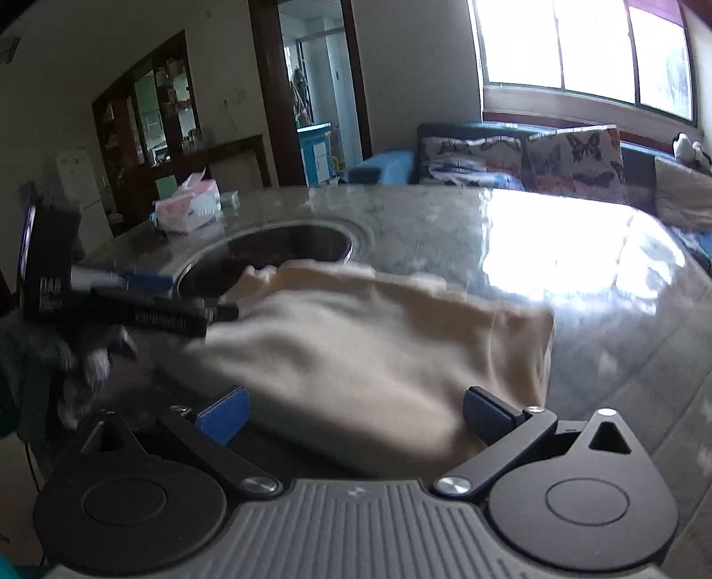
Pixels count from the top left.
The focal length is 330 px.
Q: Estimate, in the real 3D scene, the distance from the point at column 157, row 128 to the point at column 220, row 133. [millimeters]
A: 2273mm
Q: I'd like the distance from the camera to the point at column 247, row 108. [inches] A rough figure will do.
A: 90in
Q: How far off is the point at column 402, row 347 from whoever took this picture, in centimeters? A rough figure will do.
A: 21cm
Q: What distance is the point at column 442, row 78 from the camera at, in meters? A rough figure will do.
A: 1.69m
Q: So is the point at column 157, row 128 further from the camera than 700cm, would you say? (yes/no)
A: no
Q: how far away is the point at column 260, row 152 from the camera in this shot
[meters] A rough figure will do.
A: 2.46m
